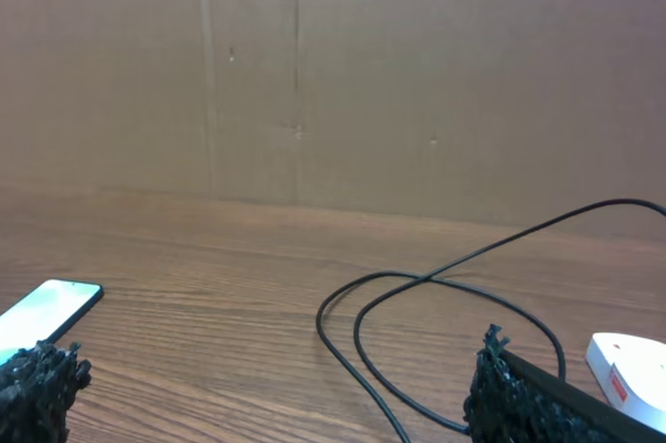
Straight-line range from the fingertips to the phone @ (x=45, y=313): 398 millimeters.
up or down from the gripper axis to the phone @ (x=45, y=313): Down.
